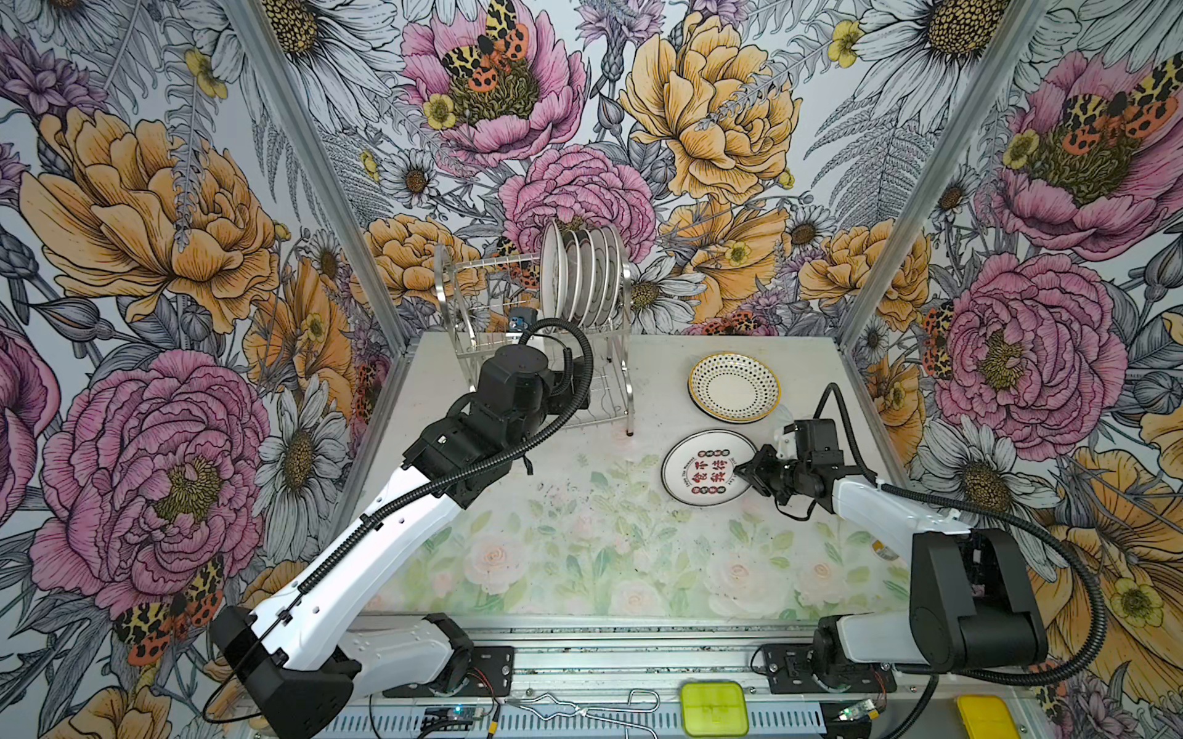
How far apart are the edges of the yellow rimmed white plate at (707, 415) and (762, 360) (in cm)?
20.5
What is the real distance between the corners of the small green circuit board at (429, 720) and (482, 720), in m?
0.093
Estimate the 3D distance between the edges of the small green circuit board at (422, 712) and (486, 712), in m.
0.103
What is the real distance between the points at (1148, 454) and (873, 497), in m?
0.347
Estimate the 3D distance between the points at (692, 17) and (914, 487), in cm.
100.8
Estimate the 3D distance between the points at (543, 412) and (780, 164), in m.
0.726
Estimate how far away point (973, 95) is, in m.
0.811
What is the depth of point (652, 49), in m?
0.782
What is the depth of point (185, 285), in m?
0.632
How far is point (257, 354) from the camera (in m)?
0.761
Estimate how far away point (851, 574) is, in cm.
85.5
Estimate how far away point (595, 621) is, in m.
0.820
